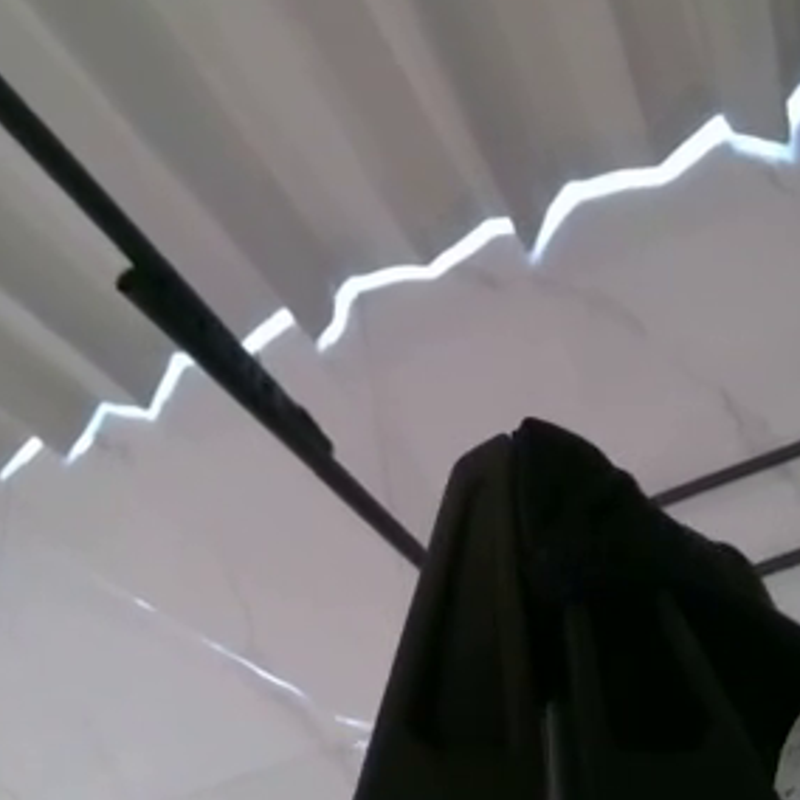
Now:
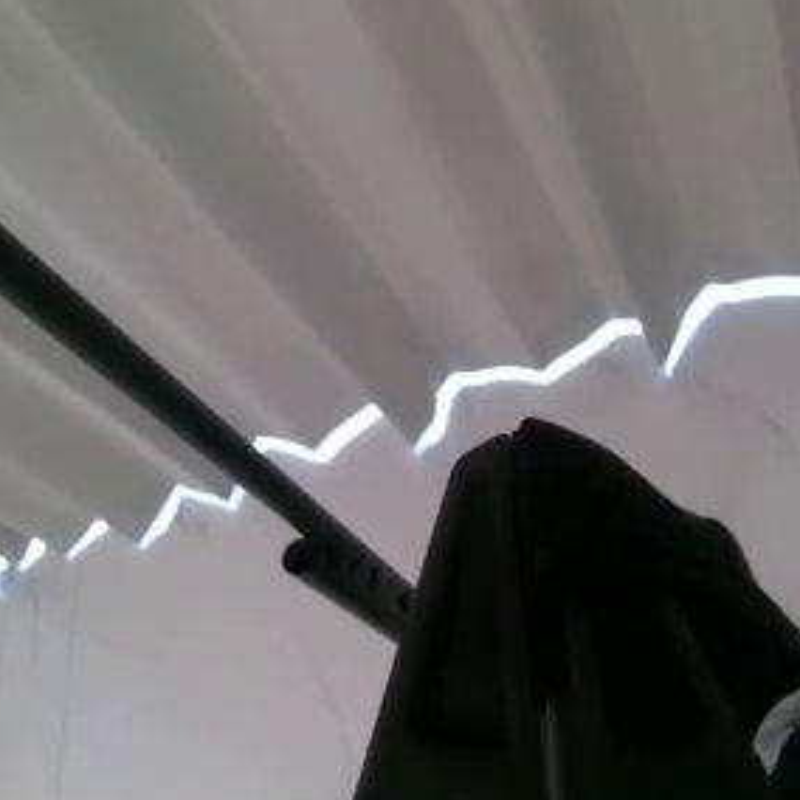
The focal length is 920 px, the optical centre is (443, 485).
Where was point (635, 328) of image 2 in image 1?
[507, 226]
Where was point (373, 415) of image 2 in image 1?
[284, 320]
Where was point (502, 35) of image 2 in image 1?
out of view
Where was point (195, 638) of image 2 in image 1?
[114, 539]
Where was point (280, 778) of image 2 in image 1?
[188, 651]
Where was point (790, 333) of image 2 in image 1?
[644, 235]
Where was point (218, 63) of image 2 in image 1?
out of view
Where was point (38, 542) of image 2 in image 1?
out of view
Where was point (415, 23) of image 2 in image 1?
out of view
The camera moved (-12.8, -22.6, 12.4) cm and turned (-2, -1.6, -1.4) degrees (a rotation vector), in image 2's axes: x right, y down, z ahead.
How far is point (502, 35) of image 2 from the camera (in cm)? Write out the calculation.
Match in image 1: out of view, so can't triangulate
Estimated depth ≈ 94.0 cm
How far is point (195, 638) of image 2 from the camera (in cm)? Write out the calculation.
Match in image 1: (114, 539)
Lens distortion: small
Without the rotation = (114, 539) rotated by (2, 1.6, 1.4) degrees = (142, 499)
Parallax in y = 499 - 638 = -139 px
Pixels from centre = 499 - 485 = 14 px
Depth = (focal length · move down - pixels from centre · move ahead) / parallax = (920 · (-22.6) - 14 · 12.4) / (-139) = (-20792 - 173.6) / (-139) = -20965.6 / (-139) = 150.8 cm
